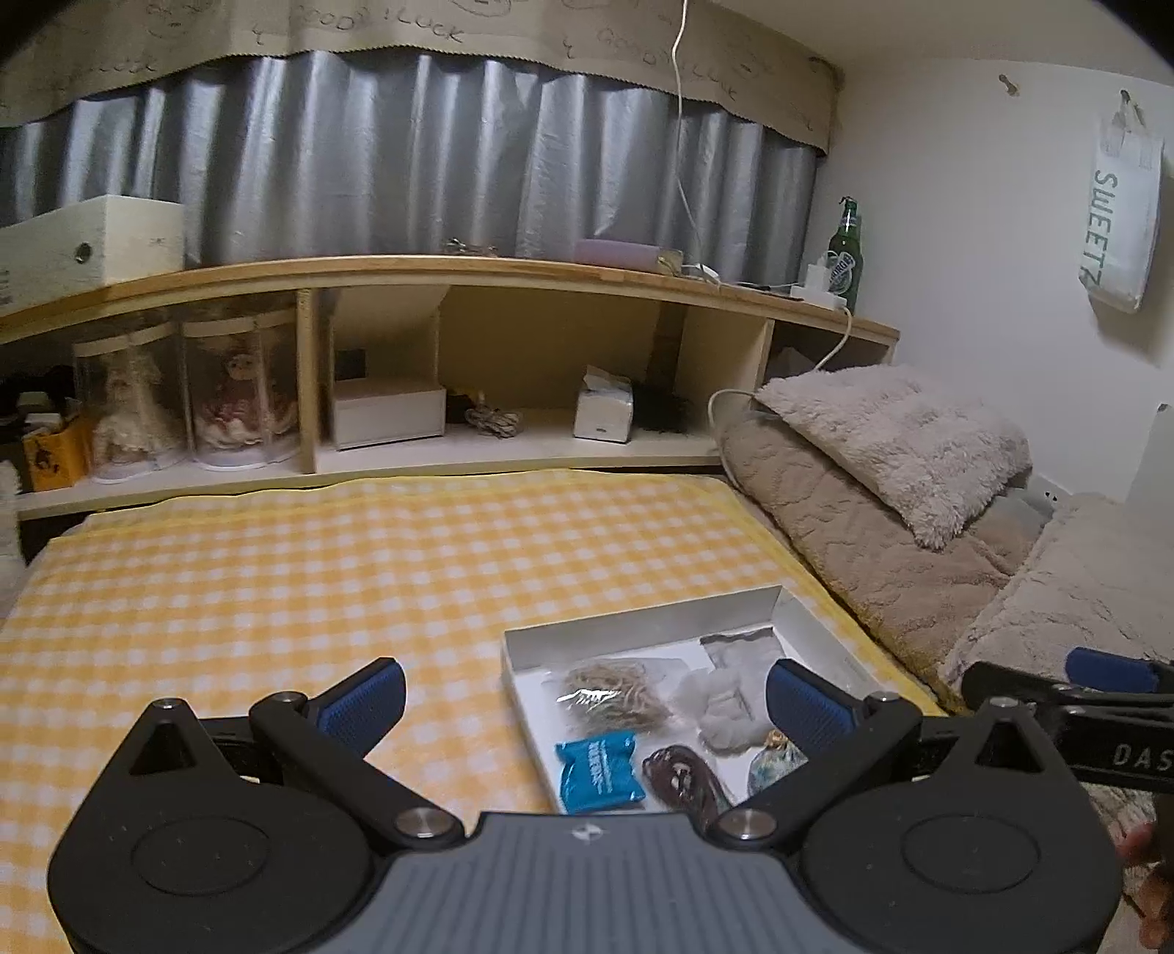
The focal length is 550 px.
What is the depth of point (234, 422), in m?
0.641
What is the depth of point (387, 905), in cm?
4.5
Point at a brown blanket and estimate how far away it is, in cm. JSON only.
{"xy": [844, 539], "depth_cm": 65.4}
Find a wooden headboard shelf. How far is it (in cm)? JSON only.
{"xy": [456, 439], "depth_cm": 82.1}
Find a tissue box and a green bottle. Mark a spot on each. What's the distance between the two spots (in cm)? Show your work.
Tissue box: at (602, 410), depth ≈ 86.3 cm
Green bottle: at (844, 253), depth ≈ 93.2 cm
Gap across the image ≈ 63.8 cm
Depth gap = 93.2 - 86.3 = 6.9 cm
Distance = √(gap across the image² + depth gap²) = √(63.8² + 6.9²) = 64.2 cm
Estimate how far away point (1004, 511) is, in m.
0.591
